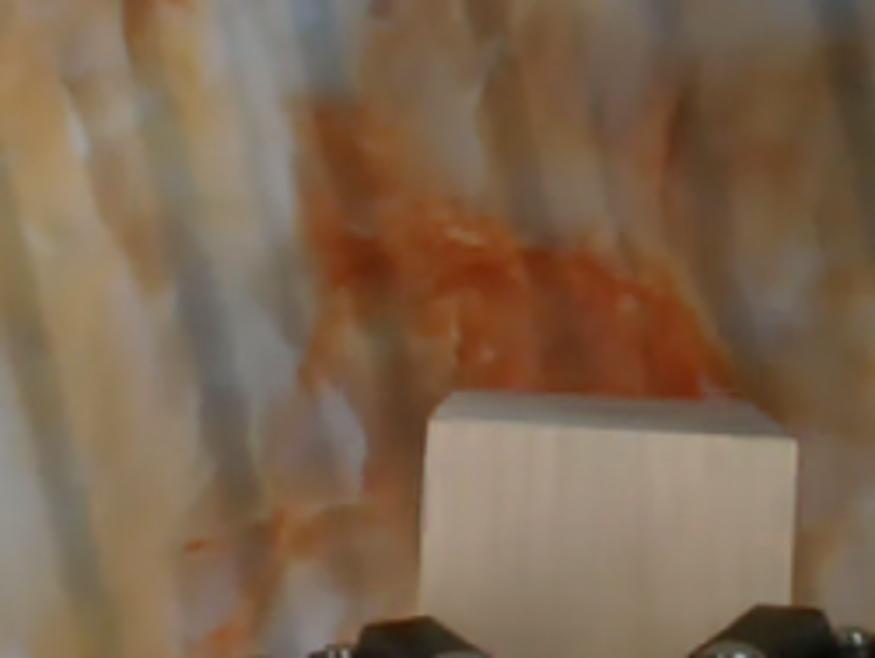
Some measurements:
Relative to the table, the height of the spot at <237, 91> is 0 cm.
